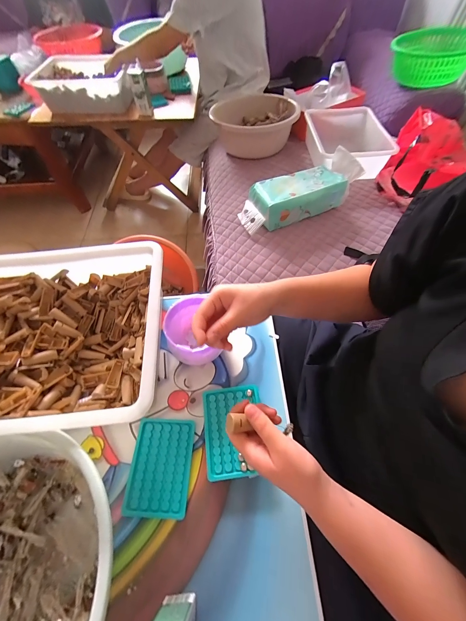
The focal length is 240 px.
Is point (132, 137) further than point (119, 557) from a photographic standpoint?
Yes

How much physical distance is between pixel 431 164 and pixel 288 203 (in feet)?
1.92

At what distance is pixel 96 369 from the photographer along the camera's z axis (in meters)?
0.44

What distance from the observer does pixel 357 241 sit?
28.47 inches

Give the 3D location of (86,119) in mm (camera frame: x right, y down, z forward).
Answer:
(-605, -786, 989)

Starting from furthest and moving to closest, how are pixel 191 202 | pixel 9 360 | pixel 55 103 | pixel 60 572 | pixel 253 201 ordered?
pixel 191 202
pixel 55 103
pixel 253 201
pixel 9 360
pixel 60 572

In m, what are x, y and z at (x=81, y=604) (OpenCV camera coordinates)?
(-0.184, 0.357, 0.291)

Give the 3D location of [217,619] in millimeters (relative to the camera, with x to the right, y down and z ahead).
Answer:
(-20, 403, 313)

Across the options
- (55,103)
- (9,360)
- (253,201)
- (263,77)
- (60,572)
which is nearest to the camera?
(60,572)

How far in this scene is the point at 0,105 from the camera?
112.9 centimetres

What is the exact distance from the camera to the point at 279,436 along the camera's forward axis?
263mm

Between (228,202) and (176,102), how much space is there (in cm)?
59.9

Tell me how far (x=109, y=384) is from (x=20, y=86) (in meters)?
1.52

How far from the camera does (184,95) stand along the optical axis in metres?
1.06

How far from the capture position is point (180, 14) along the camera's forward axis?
0.82 metres

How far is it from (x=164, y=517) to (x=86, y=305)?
0.39 m

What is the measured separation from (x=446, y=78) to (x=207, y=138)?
1.06m

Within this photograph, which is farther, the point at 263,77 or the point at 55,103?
the point at 263,77

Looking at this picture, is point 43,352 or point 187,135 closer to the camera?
point 43,352

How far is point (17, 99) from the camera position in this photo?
1.11 m

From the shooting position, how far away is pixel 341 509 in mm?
243

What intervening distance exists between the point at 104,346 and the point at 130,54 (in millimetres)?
1203

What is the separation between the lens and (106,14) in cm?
138.0
